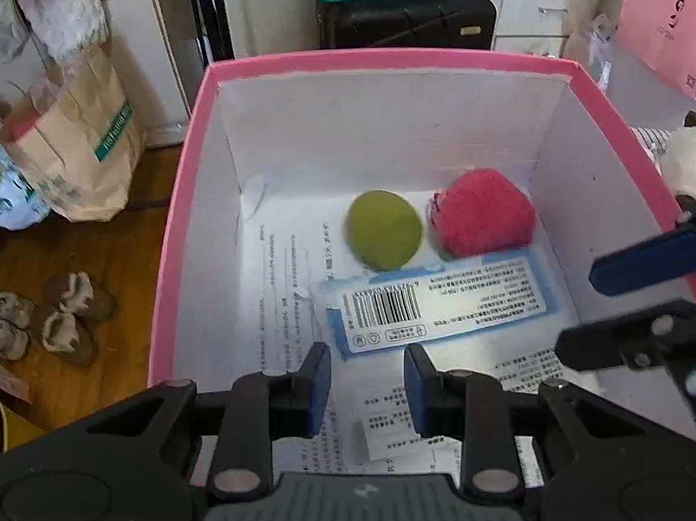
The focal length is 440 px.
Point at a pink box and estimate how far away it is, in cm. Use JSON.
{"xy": [172, 241], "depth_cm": 14.1}
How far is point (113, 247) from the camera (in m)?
1.04
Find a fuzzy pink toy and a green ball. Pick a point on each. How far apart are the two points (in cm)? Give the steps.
Fuzzy pink toy: at (484, 220), depth ≈ 24.5 cm
Green ball: at (385, 237), depth ≈ 24.0 cm
Difference in the image plane ≈ 5.8 cm
Depth difference = 24.5 - 24.0 = 0.5 cm
Total distance = sqrt(difference in the image plane^2 + depth difference^2) = sqrt(5.8^2 + 0.5^2) = 5.8 cm
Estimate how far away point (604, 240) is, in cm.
21.0
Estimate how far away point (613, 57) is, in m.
1.00
